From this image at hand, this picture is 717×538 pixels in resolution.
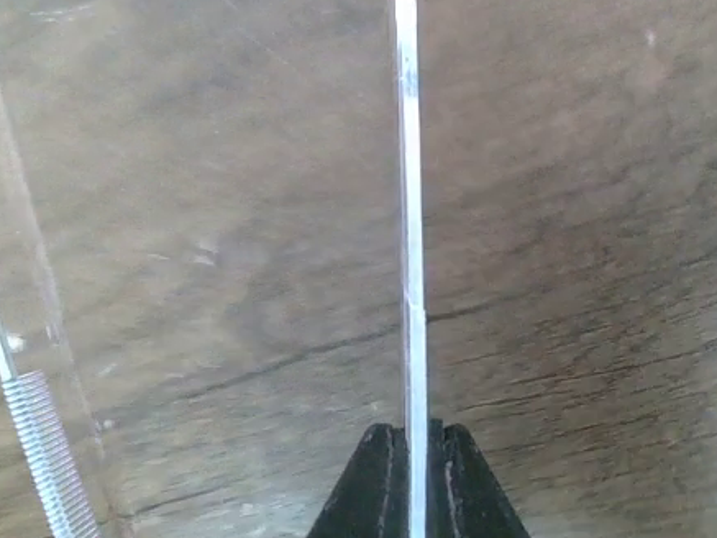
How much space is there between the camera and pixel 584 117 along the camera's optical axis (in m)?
0.115

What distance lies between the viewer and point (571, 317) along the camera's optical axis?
11.5cm

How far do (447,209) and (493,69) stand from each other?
29mm

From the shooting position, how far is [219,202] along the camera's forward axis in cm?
14.4

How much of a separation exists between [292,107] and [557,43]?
56 millimetres

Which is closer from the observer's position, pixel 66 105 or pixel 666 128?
pixel 666 128

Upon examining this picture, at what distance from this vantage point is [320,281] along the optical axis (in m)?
0.134

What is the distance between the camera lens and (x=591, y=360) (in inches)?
4.49

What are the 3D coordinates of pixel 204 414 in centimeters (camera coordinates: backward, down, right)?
(-14.4, 3.2, -3.3)

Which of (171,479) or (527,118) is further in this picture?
(171,479)

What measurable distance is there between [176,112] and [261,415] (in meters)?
0.071

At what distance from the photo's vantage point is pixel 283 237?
13.8 centimetres

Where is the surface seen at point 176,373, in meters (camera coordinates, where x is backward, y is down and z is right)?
(-0.147, 0.023, -0.040)

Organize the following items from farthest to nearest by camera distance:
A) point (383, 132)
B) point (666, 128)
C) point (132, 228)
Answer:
1. point (132, 228)
2. point (383, 132)
3. point (666, 128)

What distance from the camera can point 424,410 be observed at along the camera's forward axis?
125 millimetres

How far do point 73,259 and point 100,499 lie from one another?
0.185 feet

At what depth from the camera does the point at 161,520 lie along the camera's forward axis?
5.82 inches
